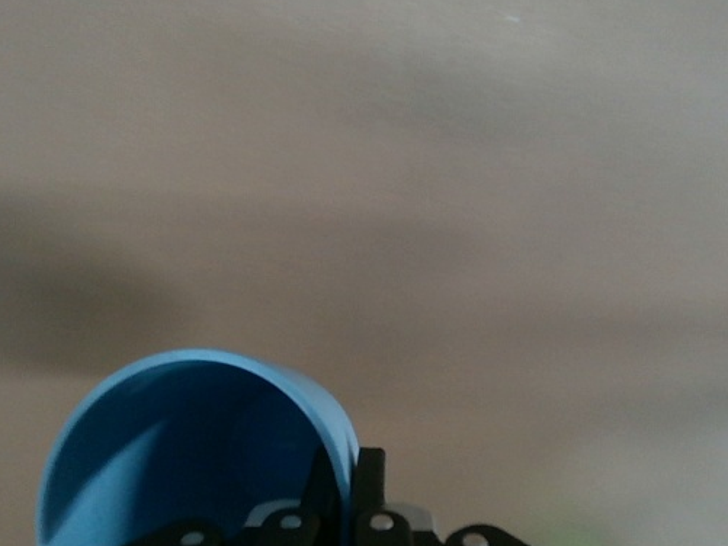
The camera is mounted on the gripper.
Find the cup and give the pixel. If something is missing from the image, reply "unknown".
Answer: (164, 474)
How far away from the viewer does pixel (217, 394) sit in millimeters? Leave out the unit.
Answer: 201
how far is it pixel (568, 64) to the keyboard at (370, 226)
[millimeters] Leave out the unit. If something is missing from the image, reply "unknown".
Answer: unknown
